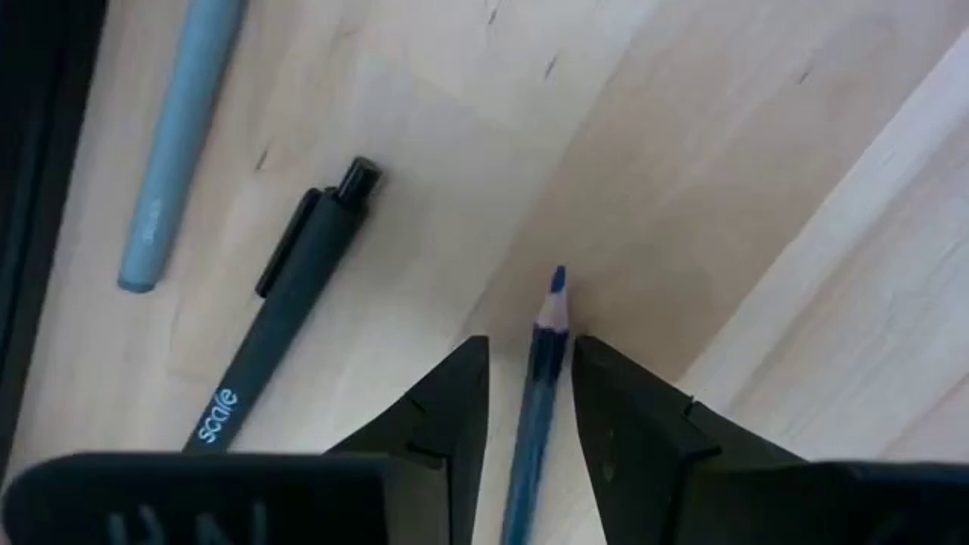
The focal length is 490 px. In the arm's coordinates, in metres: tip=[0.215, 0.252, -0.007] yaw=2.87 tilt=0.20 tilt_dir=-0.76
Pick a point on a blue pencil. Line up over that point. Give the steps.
Blue pencil: at (541, 371)
Going straight down, the gripper lands at: (533, 362)
Gap right in the picture ≈ 0.001 m
Gap up in the picture ≈ -0.001 m
Picture right, in the arm's axes = (cos(yaw), sin(yaw)) = (cos(2.87), sin(2.87)) = (-0.963, 0.268)
Picture up, in the arm's axes = (-sin(yaw), cos(yaw)) = (-0.268, -0.963)
Move = gap right × picture right + gap up × picture up = 0.001 × (-0.963, 0.268) + (-0.001) × (-0.268, -0.963) = (-0.001, 0.001) m
Goal = tip + move = (0.215, 0.252) + (-0.001, 0.001) = (0.214, 0.253) m
Distance to move = √((-0.001)² + 0.001²) = 0.001 m
Already lined up (within 0.02 m)? 0.001 < 0.02, so yes
